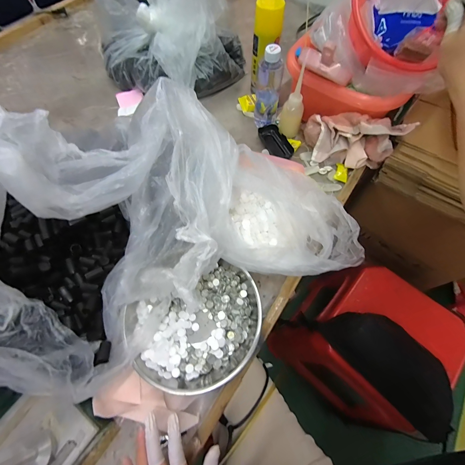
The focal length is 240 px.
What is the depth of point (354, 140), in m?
0.489
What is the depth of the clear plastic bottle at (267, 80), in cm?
56.1
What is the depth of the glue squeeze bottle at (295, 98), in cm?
55.1
